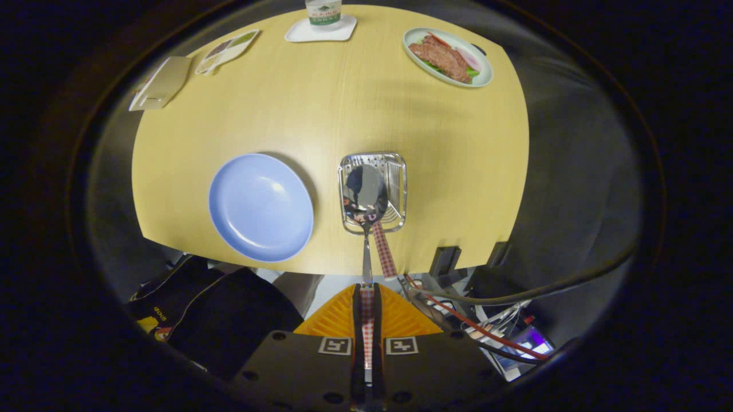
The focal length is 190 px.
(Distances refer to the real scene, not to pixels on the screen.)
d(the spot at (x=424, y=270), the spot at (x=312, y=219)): 10.2 inches
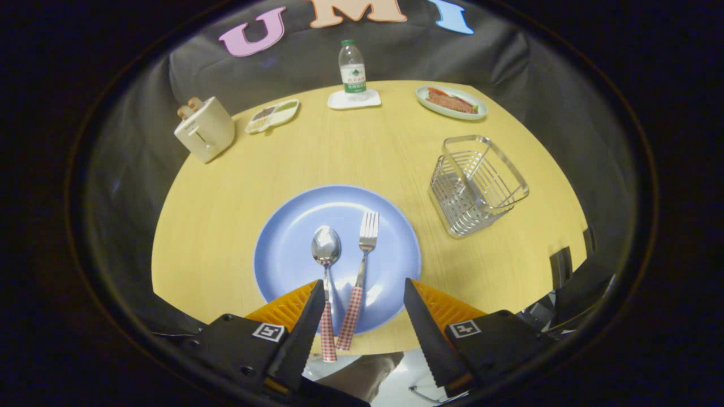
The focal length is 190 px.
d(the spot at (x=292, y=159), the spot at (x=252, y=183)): 3.6 inches
